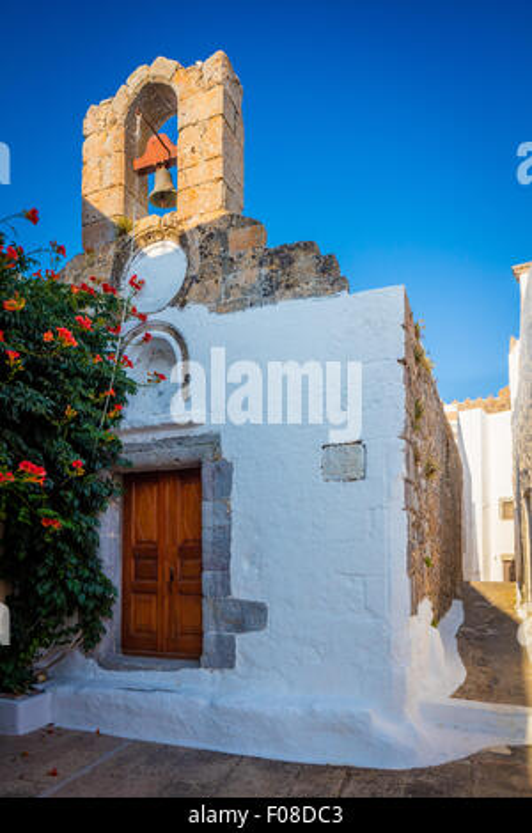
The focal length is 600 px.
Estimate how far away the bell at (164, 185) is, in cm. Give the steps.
Endpoints: (168, 168), (159, 208)
Physical span ≈ 35.8 cm
Apparent span = sqrt((168 - 159)^2 + (208 - 168)^2) = 41 px
Distance from the camera = focal length * physical span / apparent span = 600 * 35.8 / 41 = 523.9 cm
